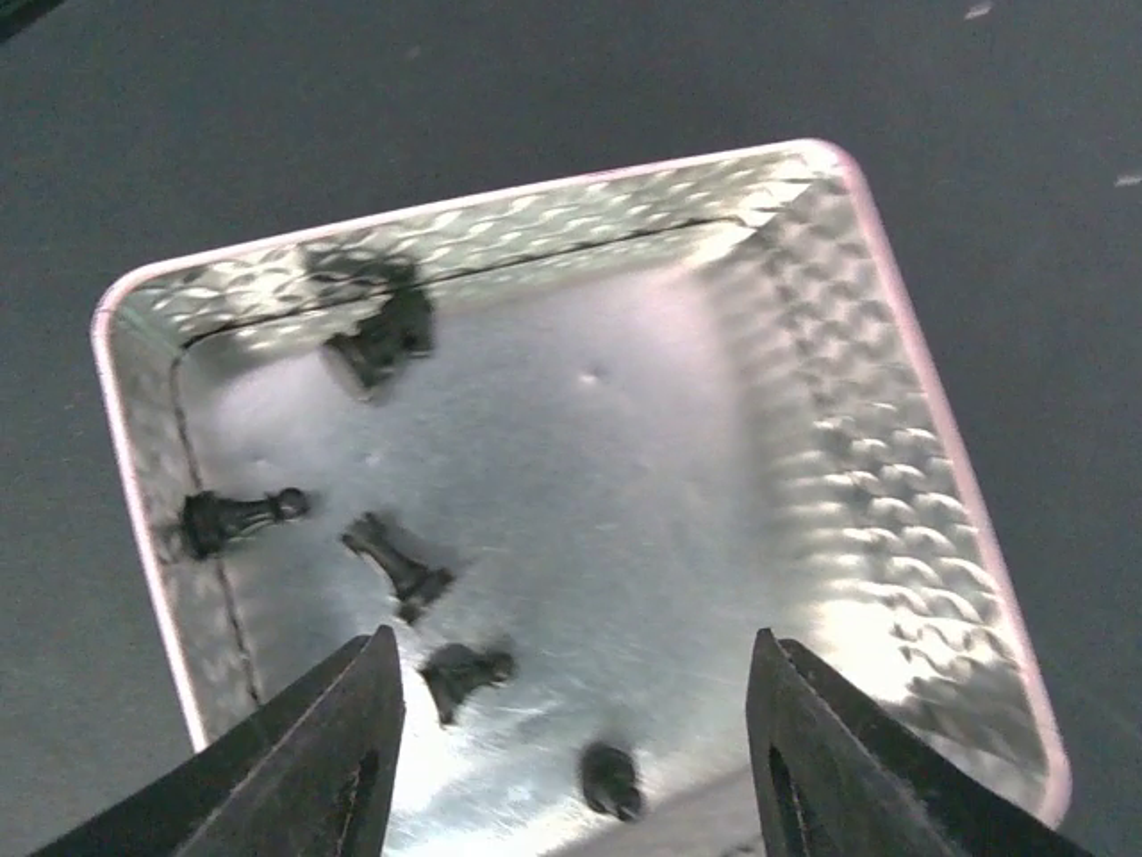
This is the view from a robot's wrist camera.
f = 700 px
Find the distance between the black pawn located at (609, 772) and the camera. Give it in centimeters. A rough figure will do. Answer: 18
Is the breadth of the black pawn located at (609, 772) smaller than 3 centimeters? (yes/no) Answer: yes
